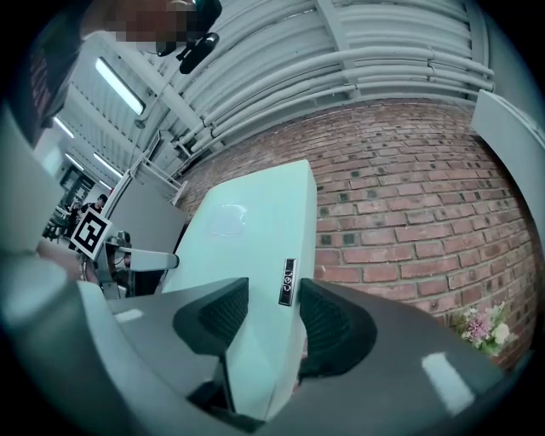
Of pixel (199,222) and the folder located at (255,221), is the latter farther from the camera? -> No
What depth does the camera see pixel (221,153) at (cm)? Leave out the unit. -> 149.1
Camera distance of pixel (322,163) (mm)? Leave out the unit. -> 615
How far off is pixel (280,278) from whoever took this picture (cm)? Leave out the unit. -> 10.7
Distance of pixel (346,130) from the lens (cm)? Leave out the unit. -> 65.9
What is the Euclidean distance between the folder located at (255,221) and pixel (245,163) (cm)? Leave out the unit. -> 99.3
